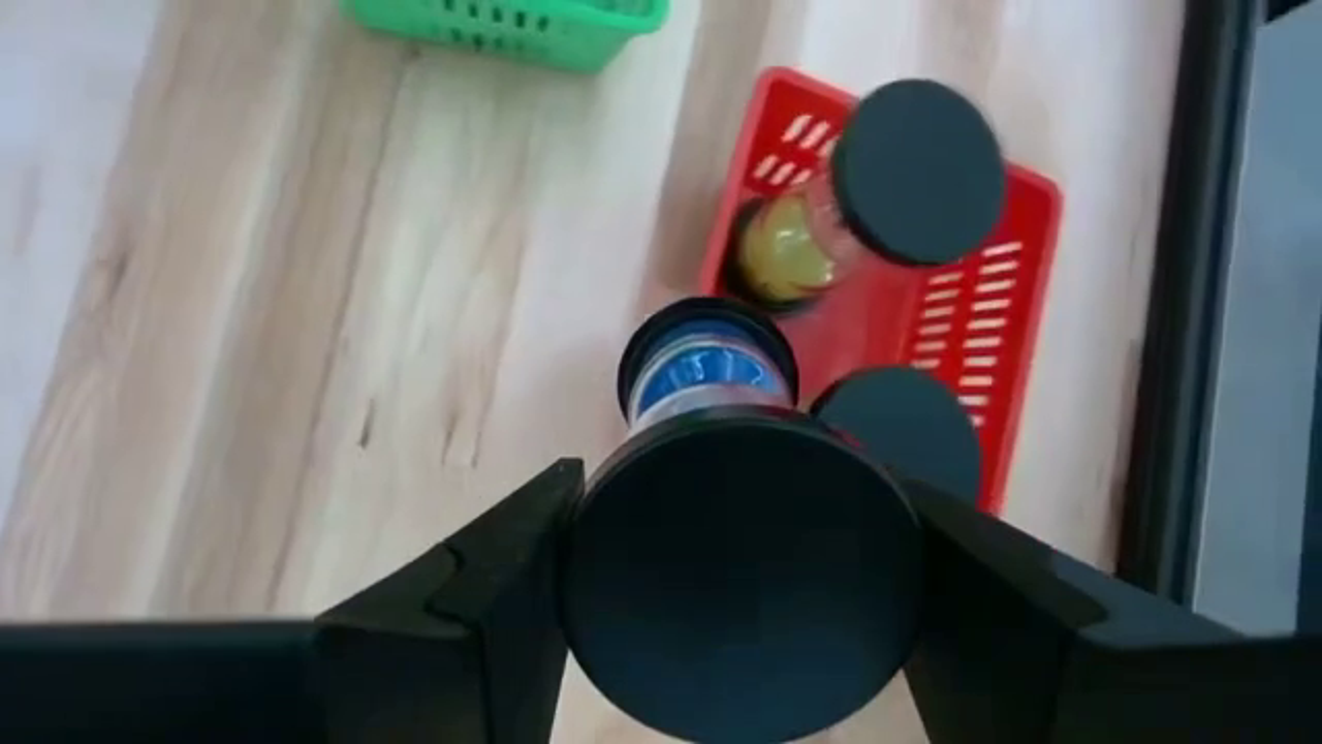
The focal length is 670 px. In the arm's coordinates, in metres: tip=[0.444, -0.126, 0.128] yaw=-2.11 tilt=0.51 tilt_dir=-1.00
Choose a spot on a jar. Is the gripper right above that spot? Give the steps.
Jar: at (742, 590)
Going straight down, the gripper lands at: (726, 490)
Offset right in the picture ≈ -0.007 m, after correcting for the viewing angle (in raw pixels, the point is right of the landing spot)
Offset up in the picture ≈ -0.010 m
Picture right, in the arm's axes = (cos(yaw), sin(yaw)) = (cos(-2.11), sin(-2.11)) = (-0.513, -0.858)
Picture up, in the arm's axes = (-sin(yaw), cos(yaw)) = (0.858, -0.513)
Move = offset right × picture right + offset up × picture up = -0.007 × (-0.513, -0.858) + (-0.010) × (0.858, -0.513) = (-0.005, 0.011) m
Target = tip + move = (0.444, -0.126) + (-0.005, 0.011) = (0.439, -0.115) m
Distance to move = √((-0.005)² + 0.011²) = 0.012 m
Lined up (within 0.02 m)? 0.012 < 0.02, so yes
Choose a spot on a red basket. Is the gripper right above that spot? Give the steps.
Red basket: at (1013, 271)
Going straight down, the gripper lands at: (726, 490)
Offset right in the picture ≈ 0.135 m
Offset up in the picture ≈ 0.066 m
Picture right, in the arm's axes = (cos(yaw), sin(yaw)) = (cos(-2.11), sin(-2.11)) = (-0.513, -0.858)
Picture up, in the arm's axes = (-sin(yaw), cos(yaw)) = (0.858, -0.513)
Move = offset right × picture right + offset up × picture up = 0.135 × (-0.513, -0.858) + 0.066 × (0.858, -0.513) = (-0.013, -0.150) m
Target = tip + move = (0.444, -0.126) + (-0.013, -0.150) = (0.431, -0.276) m
Distance to move = √((-0.013)² + (-0.150)²) = 0.151 m
Lined up (within 0.02 m)? 0.151 ≥ 0.02, so no
